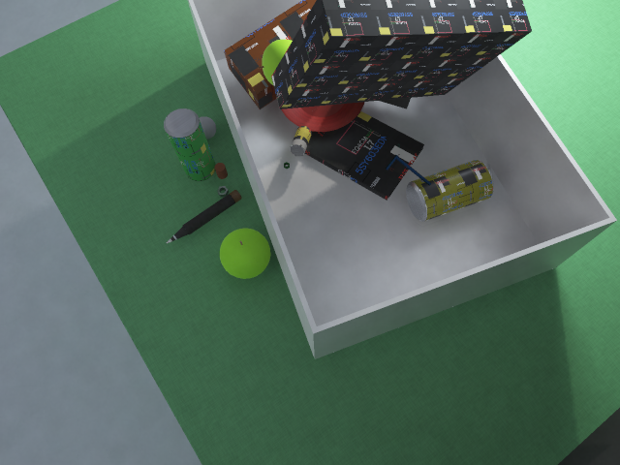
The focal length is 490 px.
The book at x=365, y=153 appears at a camera distance of 829 millimetres.
The distance of the spot at x=519, y=76 from the box at x=392, y=48 is about 429 millimetres.
The distance between the lens and the spot at x=54, y=451 is 1507 millimetres.
In the real scene, the spot at x=355, y=256 and the can at x=449, y=190 are separated by 176 millimetres, point to point.
